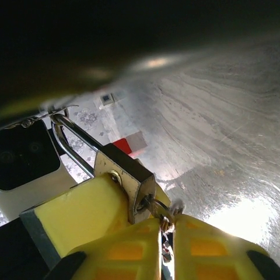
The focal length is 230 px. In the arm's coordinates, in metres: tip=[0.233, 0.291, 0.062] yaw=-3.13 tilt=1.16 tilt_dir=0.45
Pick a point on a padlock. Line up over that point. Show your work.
Padlock: pixel (123, 174)
Going straight down, the gripper lands at: (252, 183)
Gap right in the image ≈ -0.021 m
Gap up in the image ≈ 0.017 m
Image right, in the arm's axes = (cos(yaw), sin(yaw)) = (cos(-3.13), sin(-3.13)) = (-1.000, -0.012)
Image up, in the arm's axes = (-sin(yaw), cos(yaw)) = (0.012, -1.000)
Move = gap right × image right + gap up × image up = -0.021 × (-1.000, -0.012) + 0.017 × (0.012, -1.000) = (0.021, -0.017) m
Goal = tip + move = (0.233, 0.291) + (0.021, -0.017) = (0.254, 0.274) m
Distance to move = √(0.021² + (-0.017)²) = 0.027 m
Already lined up (within 0.02 m)? 0.027 ≥ 0.02, so no
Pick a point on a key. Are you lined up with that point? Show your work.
Key: pixel (164, 218)
Going straight down, the gripper lands at: (252, 183)
Gap right in the image ≈ 0.000 m
Gap up in the image ≈ 0.009 m (as if seen from straight overhead; perspective puts the point's pixel below the landing spot)
Image right, in the arm's axes = (cos(yaw), sin(yaw)) = (cos(-3.13), sin(-3.13)) = (-1.000, -0.012)
Image up, in the arm's axes = (-sin(yaw), cos(yaw)) = (0.012, -1.000)
Move = gap right × image right + gap up × image up = 0.000 × (-1.000, -0.012) + 0.009 × (0.012, -1.000) = (0.000, -0.009) m
Goal = tip + move = (0.233, 0.291) + (0.000, -0.009) = (0.233, 0.282) m
Distance to move = √(0.000² + (-0.009)²) = 0.009 m
Lined up (within 0.02 m)? 0.009 < 0.02, so yes
